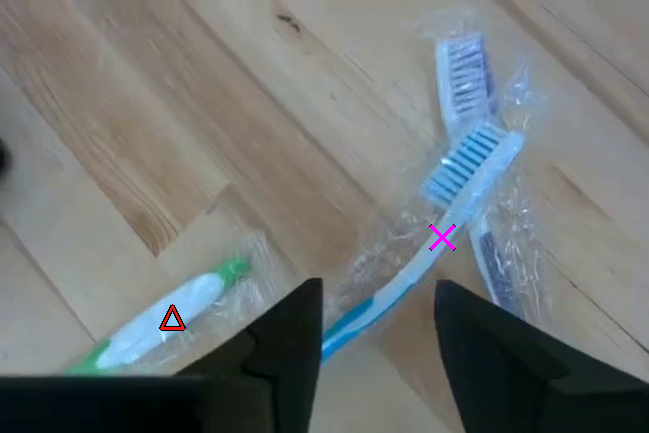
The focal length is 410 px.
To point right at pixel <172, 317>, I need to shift 7.5 cm left and 3.2 cm down.
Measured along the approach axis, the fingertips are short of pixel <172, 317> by 3.8 cm.
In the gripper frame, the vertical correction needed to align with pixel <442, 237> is 0.3 cm up.
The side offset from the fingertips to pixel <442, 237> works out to 2.4 cm right.
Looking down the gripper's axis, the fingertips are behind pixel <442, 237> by 3.3 cm.
